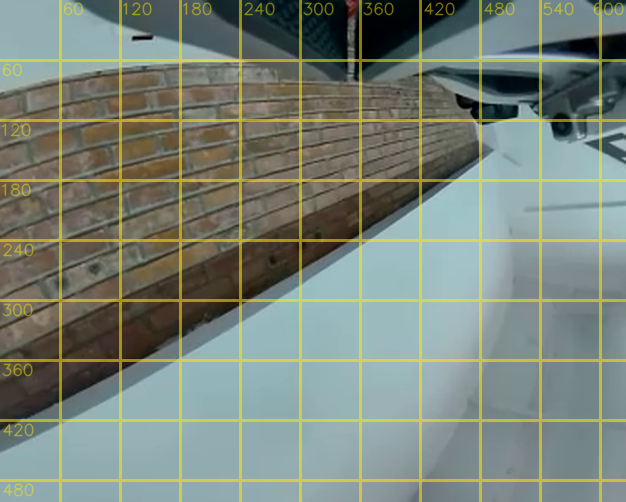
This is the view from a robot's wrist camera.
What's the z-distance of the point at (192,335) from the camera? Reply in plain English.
Somewhere near 0.63 m.
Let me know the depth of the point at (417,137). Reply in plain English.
I'd say 1.36 m.
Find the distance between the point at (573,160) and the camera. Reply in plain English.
Estimated at 1.66 m.
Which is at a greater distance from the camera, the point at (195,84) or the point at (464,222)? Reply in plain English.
Probably the point at (464,222).
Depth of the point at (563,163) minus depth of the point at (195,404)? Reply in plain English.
1.19 m more distance.
